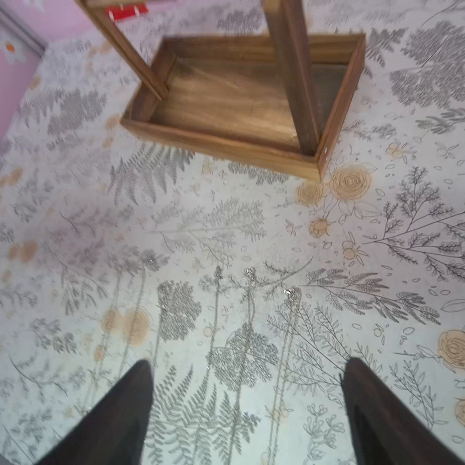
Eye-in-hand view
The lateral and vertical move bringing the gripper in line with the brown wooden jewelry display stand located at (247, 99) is 0 centimetres left and 7 centimetres up.
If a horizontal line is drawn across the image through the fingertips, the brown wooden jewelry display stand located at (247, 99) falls above it.
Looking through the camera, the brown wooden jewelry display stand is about 36 centimetres away.
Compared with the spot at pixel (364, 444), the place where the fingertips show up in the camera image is higher.
